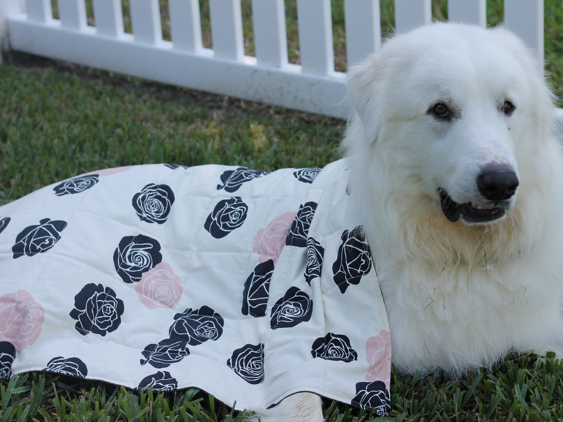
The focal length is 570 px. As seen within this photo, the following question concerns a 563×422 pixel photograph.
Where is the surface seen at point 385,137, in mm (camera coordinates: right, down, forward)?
(402, -283, 2219)

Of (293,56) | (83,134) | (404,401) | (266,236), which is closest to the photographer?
(404,401)

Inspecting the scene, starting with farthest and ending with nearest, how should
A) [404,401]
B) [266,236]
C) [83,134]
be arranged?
[83,134] > [266,236] > [404,401]

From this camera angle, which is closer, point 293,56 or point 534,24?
point 534,24

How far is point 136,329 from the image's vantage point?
8.33 feet

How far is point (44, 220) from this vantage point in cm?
272

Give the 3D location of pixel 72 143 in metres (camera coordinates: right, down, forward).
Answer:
(-1.70, -0.55, 4.67)

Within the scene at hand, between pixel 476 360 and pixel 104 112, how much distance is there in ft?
13.4

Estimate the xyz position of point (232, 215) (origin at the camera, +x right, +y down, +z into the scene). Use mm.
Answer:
(-234, 21, 2738)

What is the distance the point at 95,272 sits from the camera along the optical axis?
2.60 m

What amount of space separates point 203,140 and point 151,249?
206 cm

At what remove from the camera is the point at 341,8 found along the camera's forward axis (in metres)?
6.82

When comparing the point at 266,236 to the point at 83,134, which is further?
the point at 83,134

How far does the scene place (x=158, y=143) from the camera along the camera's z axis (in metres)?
4.51

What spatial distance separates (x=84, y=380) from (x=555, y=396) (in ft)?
6.22

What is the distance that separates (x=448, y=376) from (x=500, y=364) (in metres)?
0.23

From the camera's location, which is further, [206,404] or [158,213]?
[158,213]

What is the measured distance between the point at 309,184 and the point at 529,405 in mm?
1316

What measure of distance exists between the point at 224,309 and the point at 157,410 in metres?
0.62

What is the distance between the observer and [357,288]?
2.29 m

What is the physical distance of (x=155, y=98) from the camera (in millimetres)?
5959

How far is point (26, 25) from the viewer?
21.4 ft

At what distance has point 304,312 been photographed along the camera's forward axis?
2.34m
